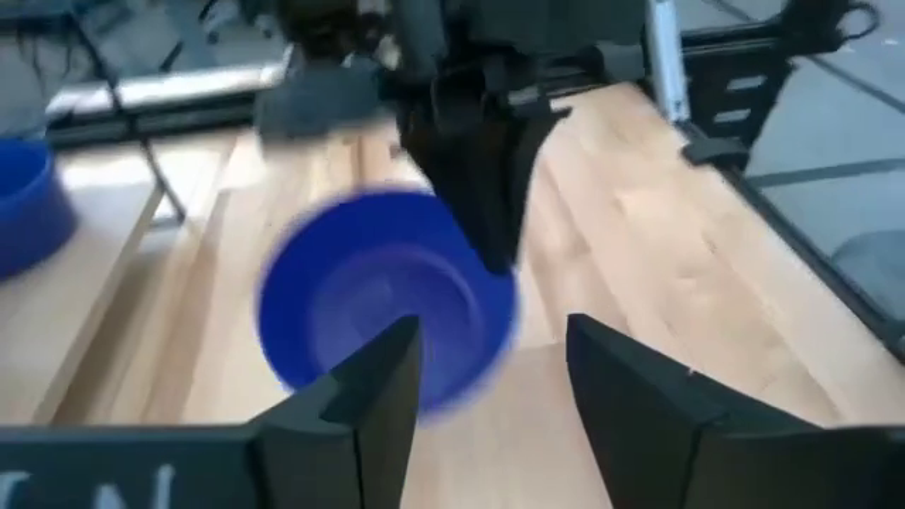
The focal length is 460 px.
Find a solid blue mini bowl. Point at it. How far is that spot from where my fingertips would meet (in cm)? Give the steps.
Where the fingertips would meet: at (498, 339), depth ≈ 11.0 cm
Solid blue mini bowl: at (38, 221), depth ≈ 31.3 cm
Forward = object depth − fingertip depth = 31.3 − 11.0 = 20.3 cm
Right of the fingertips ≈ -29.8 cm
Down from the fingertips ≈ -4.5 cm
Total distance = √(forward² + right² + down²) = √(20.3² + (-29.8)² + (-4.5)²) = 36.3 cm
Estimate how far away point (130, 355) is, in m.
0.327
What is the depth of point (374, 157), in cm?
48.4
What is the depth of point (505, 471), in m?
0.254
